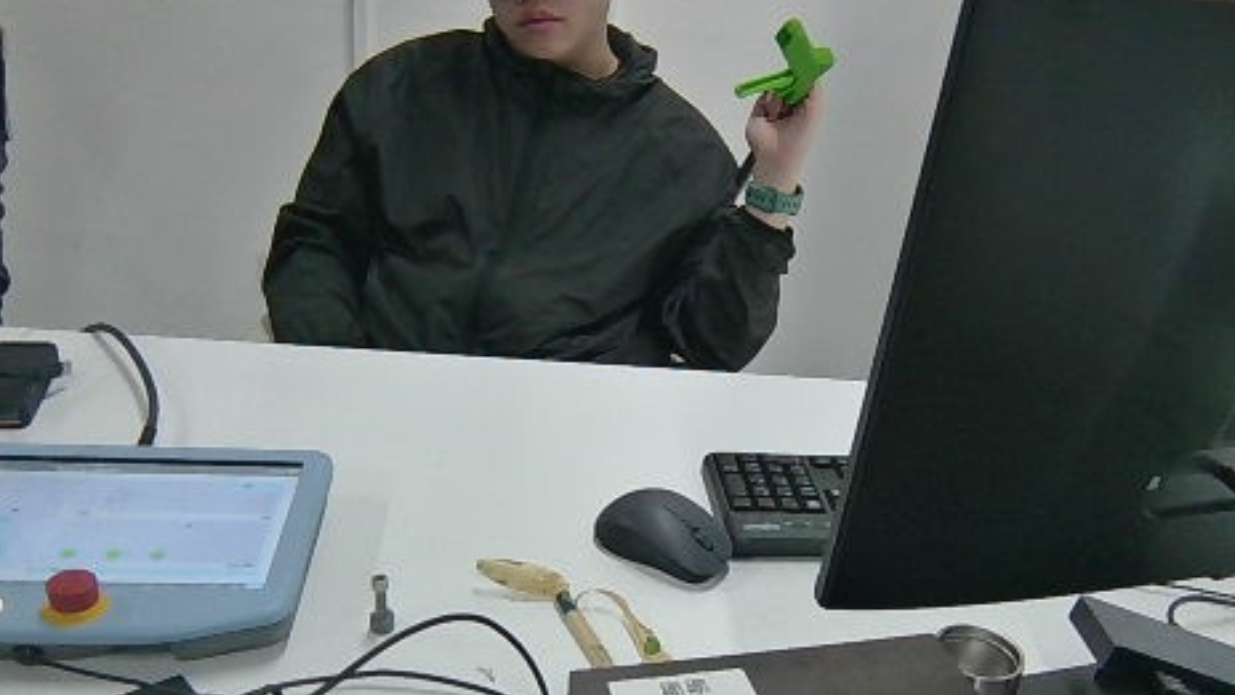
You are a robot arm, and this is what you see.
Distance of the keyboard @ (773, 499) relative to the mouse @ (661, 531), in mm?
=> 115 millimeters.
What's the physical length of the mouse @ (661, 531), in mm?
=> 97 millimeters.
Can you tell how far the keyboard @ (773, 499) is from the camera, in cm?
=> 96.9 centimeters.
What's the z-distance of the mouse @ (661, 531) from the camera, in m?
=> 0.895 meters.
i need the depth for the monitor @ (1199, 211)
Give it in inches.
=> 22.1 inches.
